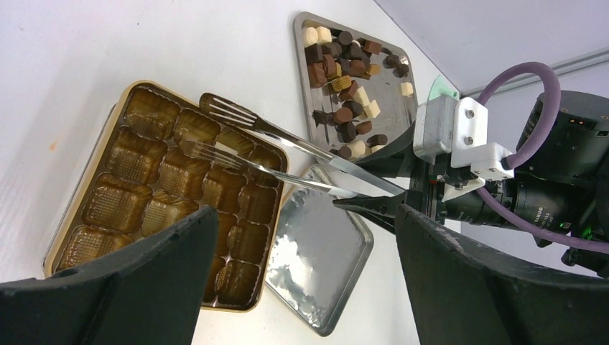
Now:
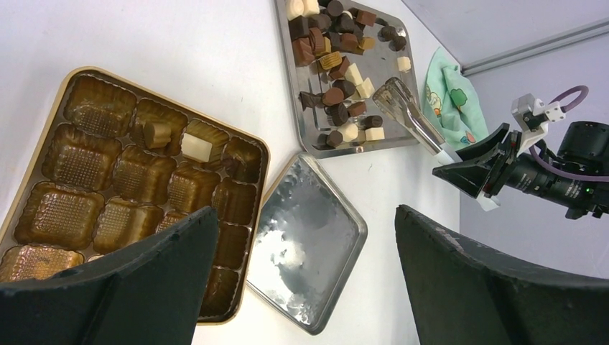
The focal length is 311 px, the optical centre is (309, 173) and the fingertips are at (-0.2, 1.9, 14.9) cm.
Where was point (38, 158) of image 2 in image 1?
[103, 153]
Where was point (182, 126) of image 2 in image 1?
[214, 134]
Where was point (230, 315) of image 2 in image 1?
[251, 305]
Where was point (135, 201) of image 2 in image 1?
[174, 196]
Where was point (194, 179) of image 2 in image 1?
[221, 182]
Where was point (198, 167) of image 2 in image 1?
[227, 170]
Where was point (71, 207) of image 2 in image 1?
[118, 200]
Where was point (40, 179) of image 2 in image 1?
[104, 171]
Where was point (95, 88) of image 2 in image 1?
[146, 99]
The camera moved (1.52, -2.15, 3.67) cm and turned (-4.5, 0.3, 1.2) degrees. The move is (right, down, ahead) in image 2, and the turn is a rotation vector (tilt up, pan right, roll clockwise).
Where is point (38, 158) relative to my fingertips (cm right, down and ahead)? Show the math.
Match in image 1: (103, 153)
Lens distortion: small
With the camera's turn undone = (103, 153) rotated by (4.5, -0.3, -1.2) degrees = (98, 133)
Disparity in x = 98 − 38 = 60 px
Pixels from centre = 98 − 309 = -211 px
Depth = (focal length × move right − pixels from centre × move ahead) ÷ disparity = (311 × 1.52 − (-211) × 3.67) ÷ 60 = (472.72 − (-774.37)) ÷ 60 = 1247.09 ÷ 60 = 20.8 cm
Right of the camera ≈ -18.4 cm
Down from the camera ≈ -1.0 cm
Offset = (right, down, depth) − fingertips = (-18.4, -1.0, 20.8) − (-0.2, 1.9, 14.9) = (-18.2, -2.9, 5.9) cm
Is that point where the fingertips would close? no
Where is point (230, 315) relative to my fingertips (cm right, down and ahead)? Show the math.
Match in image 1: (251, 305)
Lens distortion: small
With the camera's turn undone = (251, 305) rotated by (4.5, -0.3, -1.2) degrees = (253, 278)
Disparity in y = 278 − 315 = -37 px
Pixels from centre = 278 − 173 = 105 px
Depth = (focal length × move down − pixels from centre × move ahead) ÷ disparity = (311 × (-2.15) − 105 × 3.67) ÷ (-37) = (-668.65 − 385.35) ÷ (-37) = -1054 ÷ (-37) = 28.5 cm
Right of the camera = (x − centre x) × depth ÷ focal length = (230 − 309) × 28.5 ÷ 311 = -7.2 cm
Down from the camera = (y − centre y) × depth ÷ focal length = (315 − 173) × 28.5 ÷ 311 = 13.0 cm
Offset = (right, down, depth) − fingertips = (-7.2, 13.0, 28.5) − (-0.2, 1.9, 14.9) = (-7.0, 11.1, 13.6) cm
Is that point where the fingertips would close? no
